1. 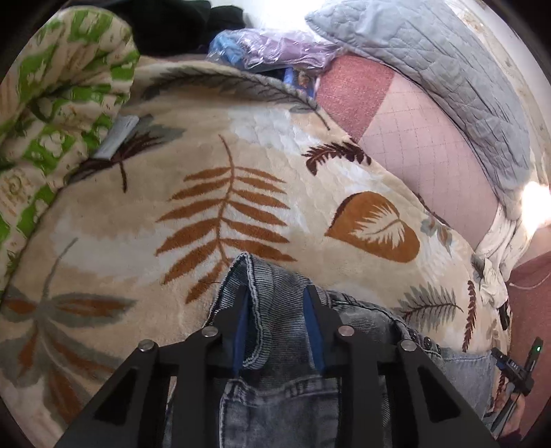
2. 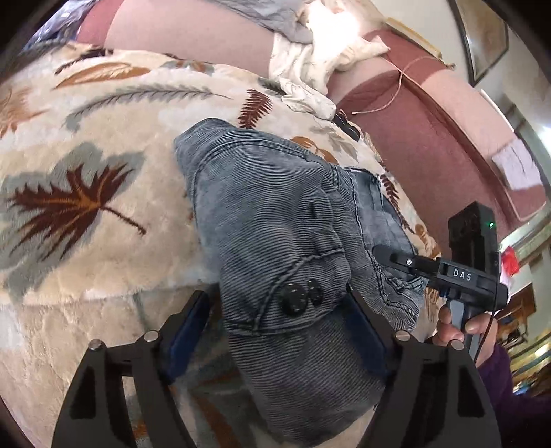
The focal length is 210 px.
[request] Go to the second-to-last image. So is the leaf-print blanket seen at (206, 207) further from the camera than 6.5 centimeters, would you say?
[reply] Yes
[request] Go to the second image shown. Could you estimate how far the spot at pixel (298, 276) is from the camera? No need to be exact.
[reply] 10 centimeters
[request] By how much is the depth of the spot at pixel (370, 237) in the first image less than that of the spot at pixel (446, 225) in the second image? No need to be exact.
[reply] 30 centimeters
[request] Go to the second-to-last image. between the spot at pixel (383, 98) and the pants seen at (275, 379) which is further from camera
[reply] The spot at pixel (383, 98)
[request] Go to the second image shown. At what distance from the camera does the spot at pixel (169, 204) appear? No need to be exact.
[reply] 14 centimeters
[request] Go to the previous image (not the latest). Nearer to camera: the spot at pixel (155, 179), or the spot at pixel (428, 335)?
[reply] The spot at pixel (155, 179)
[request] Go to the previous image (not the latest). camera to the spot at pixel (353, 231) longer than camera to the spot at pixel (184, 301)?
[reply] Yes
